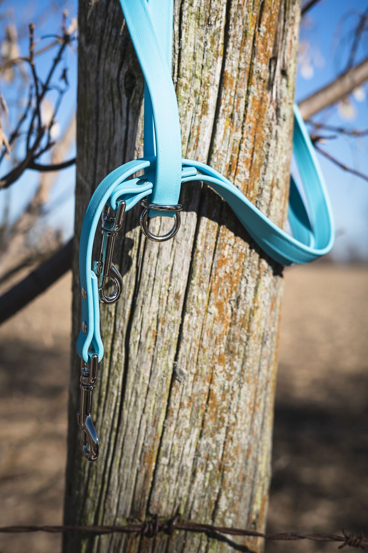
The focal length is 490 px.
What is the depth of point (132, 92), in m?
0.34
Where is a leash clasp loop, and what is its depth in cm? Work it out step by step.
Pixel: (86, 410)
Edge pixels: (89, 462), (92, 354)
Size in pixels = √((92 - 89)² + (462 - 354)²) = 108 px
Real size ≈ 6.7 cm
Distance from the camera = focal length · real size / size in pixels = 490 · 6.7 / 108 = 30.4 cm
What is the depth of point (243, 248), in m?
0.36
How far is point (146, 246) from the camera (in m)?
0.35
